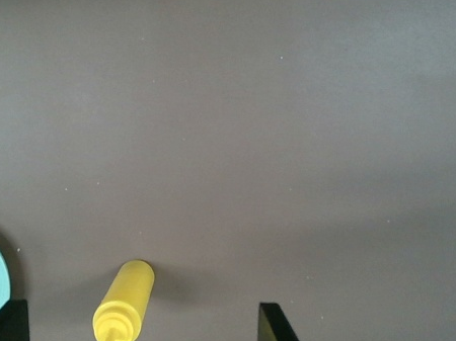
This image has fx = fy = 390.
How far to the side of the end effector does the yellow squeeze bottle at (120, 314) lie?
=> Left: 3.7 cm
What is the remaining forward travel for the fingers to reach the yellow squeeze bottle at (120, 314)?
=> About 19.5 cm
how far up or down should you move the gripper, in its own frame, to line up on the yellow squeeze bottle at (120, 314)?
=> Down: 10.1 cm
